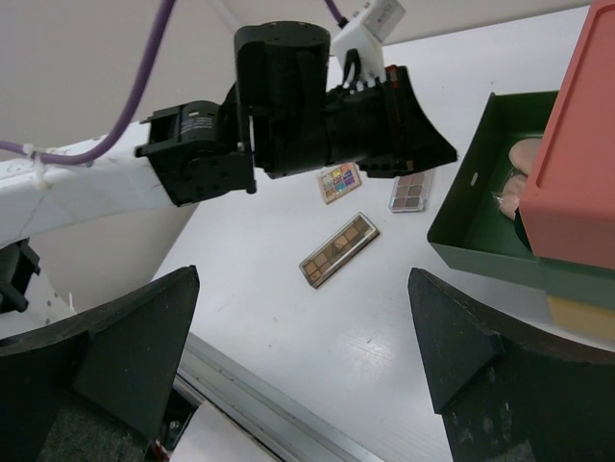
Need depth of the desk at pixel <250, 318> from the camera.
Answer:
Approx. 23.9 inches.
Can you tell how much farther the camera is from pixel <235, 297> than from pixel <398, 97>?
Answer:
Approx. 13.3 inches.
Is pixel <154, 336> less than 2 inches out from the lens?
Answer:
No.
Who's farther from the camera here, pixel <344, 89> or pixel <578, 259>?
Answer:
Pixel <344, 89>.
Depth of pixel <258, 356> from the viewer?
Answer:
Approx. 22.0 inches.
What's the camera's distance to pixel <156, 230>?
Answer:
Approx. 34.7 inches.
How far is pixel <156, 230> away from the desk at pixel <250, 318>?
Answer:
Approx. 16.1 inches.
